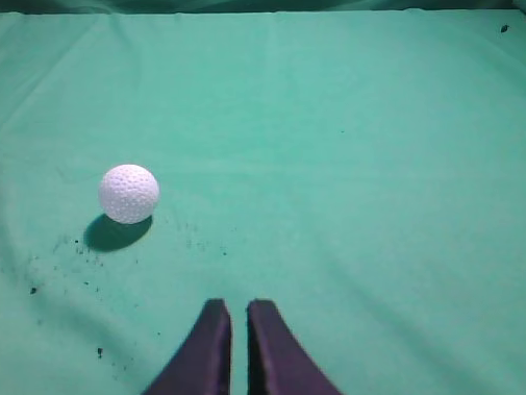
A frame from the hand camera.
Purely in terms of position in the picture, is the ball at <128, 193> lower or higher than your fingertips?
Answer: higher
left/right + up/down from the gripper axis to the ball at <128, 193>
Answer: 2.5 inches left; 2.5 inches down
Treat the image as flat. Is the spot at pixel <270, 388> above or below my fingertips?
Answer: below
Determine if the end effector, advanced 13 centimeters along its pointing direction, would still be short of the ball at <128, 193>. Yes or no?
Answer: yes
